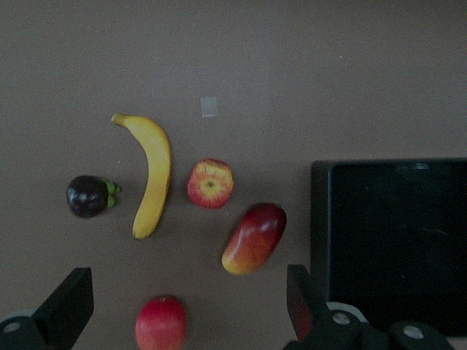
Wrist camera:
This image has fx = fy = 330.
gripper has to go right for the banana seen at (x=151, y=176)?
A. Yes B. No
B
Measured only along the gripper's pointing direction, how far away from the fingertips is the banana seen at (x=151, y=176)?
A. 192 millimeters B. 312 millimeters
B
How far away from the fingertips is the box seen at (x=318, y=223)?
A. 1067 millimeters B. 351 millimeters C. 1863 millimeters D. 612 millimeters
B
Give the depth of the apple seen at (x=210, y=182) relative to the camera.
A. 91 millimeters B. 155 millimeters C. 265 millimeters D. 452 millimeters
D
